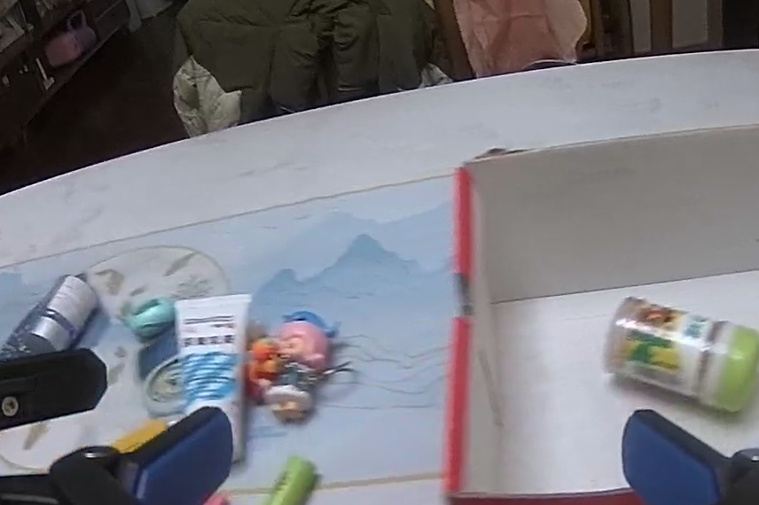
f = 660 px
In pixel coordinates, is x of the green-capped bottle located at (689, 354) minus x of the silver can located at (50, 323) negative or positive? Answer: positive
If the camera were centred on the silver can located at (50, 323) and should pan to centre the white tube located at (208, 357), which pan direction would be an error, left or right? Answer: left
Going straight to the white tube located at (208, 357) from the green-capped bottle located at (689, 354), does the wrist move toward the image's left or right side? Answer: left
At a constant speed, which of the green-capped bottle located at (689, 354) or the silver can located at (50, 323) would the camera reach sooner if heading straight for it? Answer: the green-capped bottle
